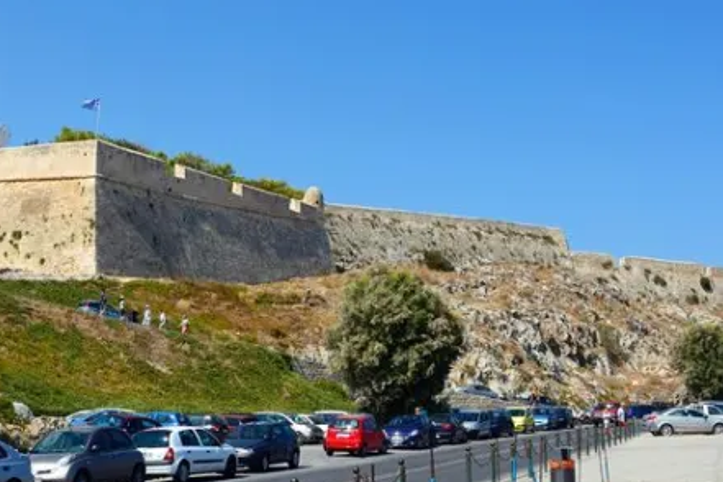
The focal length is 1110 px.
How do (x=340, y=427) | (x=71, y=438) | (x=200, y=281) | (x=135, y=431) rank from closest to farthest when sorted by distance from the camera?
(x=71, y=438), (x=135, y=431), (x=340, y=427), (x=200, y=281)

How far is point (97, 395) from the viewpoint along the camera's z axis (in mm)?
38998

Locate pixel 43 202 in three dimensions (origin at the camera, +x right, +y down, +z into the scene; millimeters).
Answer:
(-17415, -2104, 60672)

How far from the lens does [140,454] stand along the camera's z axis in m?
24.3

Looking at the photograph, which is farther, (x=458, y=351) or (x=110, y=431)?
(x=458, y=351)

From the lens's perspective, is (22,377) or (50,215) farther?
(50,215)

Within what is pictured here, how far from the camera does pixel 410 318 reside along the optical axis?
5112cm

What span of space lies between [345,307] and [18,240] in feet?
64.8

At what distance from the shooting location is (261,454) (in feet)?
98.8

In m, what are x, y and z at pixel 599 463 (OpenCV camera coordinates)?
(5.85, 5.47, 27.49)

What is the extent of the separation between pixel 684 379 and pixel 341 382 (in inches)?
1097

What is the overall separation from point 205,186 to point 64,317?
83.9 feet

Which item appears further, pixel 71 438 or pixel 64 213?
pixel 64 213

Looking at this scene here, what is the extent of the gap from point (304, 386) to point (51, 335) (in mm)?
14130

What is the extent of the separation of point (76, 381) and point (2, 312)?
5.86 metres

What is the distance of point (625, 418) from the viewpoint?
182 feet

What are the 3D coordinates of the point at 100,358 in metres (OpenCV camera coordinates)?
(-10.08, 4.54, 42.92)

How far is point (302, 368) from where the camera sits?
182ft

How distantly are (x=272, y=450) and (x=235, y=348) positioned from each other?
2148cm

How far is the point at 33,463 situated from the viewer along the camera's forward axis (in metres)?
22.4

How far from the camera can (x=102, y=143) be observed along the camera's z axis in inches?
2400

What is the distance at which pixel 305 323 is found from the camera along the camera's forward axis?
61.9 metres

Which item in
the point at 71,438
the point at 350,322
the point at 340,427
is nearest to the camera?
the point at 71,438
